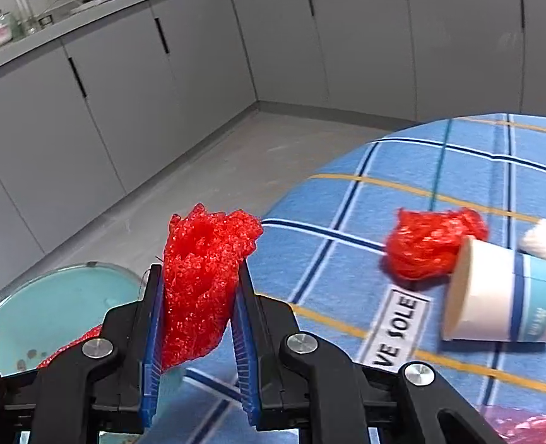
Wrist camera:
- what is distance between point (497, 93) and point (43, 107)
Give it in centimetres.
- I'd say 156.1cm.
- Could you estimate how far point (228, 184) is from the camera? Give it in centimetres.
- The camera is 153.5cm from point (228, 184).
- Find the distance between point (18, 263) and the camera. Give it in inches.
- Close to 44.5in.
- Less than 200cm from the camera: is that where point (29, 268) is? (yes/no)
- yes
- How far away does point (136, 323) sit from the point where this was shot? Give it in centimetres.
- It's about 8.3cm away.
